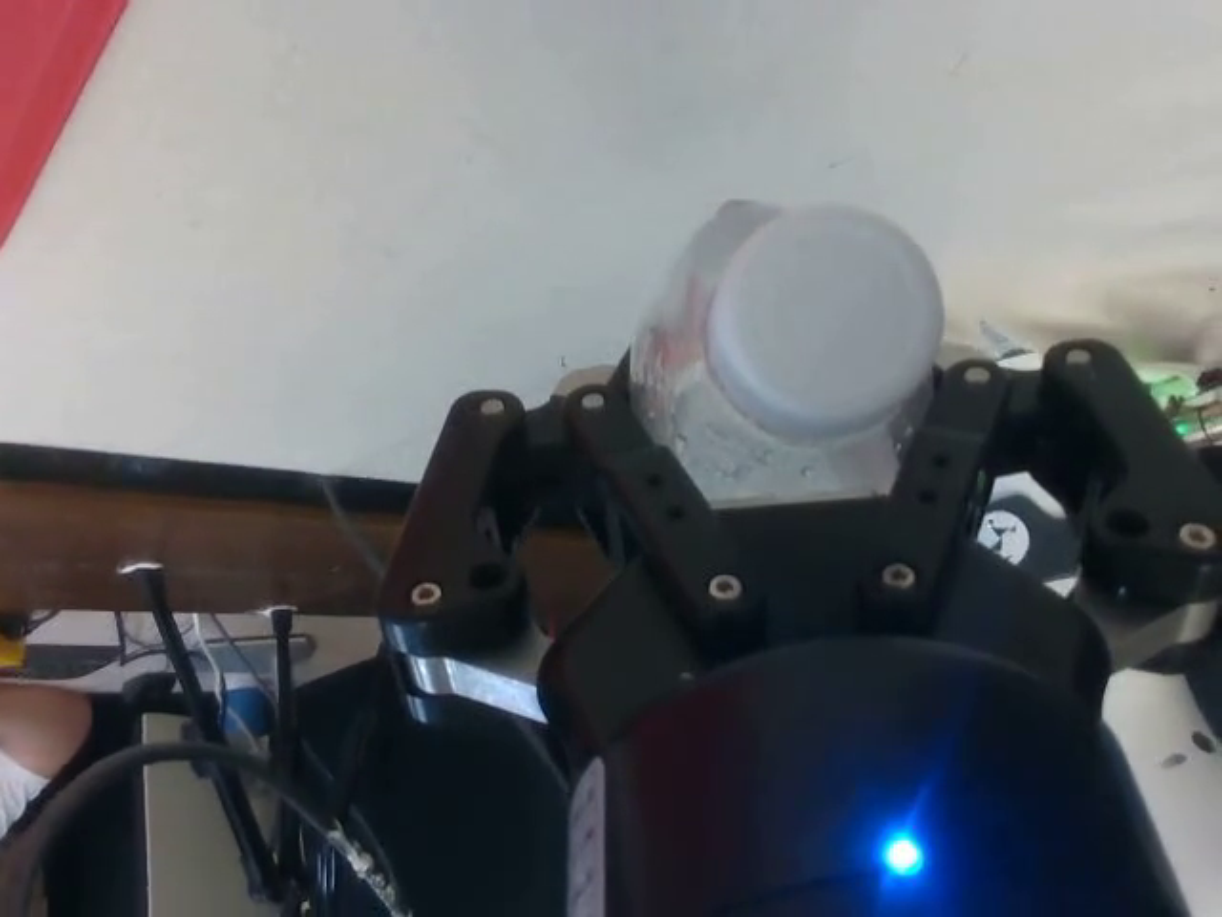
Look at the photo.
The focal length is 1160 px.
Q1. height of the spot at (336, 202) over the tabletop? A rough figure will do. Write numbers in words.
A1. zero centimetres

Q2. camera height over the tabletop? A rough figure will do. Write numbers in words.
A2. twenty-six centimetres

